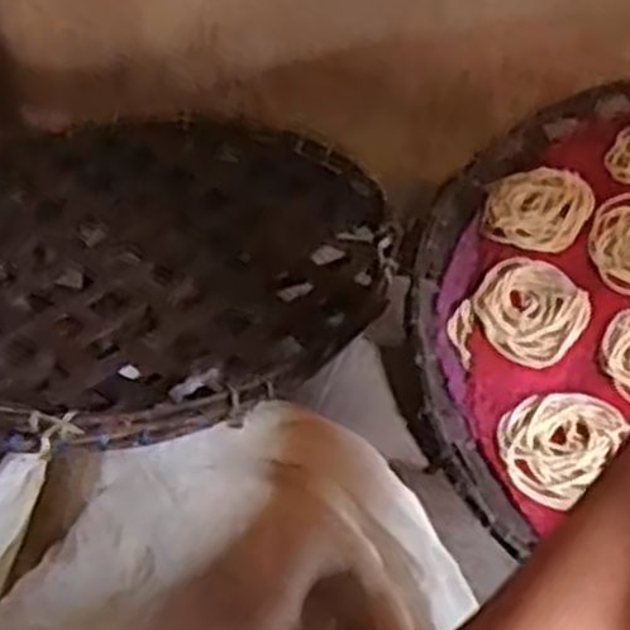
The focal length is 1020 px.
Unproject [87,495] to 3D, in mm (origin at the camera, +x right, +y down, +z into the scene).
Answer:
(-122, 97, 538)

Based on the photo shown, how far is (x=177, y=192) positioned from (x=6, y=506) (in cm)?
24.6

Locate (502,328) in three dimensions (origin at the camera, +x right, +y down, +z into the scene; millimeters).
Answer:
(112, 8, 625)

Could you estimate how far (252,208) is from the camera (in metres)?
0.682

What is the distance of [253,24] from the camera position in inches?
39.92

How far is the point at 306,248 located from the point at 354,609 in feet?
0.725

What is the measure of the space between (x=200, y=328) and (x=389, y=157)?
0.546 meters

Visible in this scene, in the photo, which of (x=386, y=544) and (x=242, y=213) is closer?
(x=386, y=544)

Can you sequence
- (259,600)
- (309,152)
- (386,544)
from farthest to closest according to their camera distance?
1. (309,152)
2. (386,544)
3. (259,600)

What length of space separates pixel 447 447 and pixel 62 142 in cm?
37.3

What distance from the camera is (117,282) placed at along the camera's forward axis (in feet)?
2.067

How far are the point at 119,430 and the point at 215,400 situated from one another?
51mm

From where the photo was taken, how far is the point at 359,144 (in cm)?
107.1

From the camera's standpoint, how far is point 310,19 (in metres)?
0.985

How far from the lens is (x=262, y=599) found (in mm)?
491

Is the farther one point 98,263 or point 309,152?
point 309,152

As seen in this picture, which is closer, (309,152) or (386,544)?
(386,544)

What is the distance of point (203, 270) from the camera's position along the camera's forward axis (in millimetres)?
624

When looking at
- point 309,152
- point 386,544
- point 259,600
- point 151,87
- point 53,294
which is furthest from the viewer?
point 151,87

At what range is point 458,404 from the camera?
1.964 ft

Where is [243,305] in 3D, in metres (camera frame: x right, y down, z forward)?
(-0.042, -0.005, 0.594)

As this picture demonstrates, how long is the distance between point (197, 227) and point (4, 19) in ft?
2.145

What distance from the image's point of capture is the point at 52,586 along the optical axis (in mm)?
541
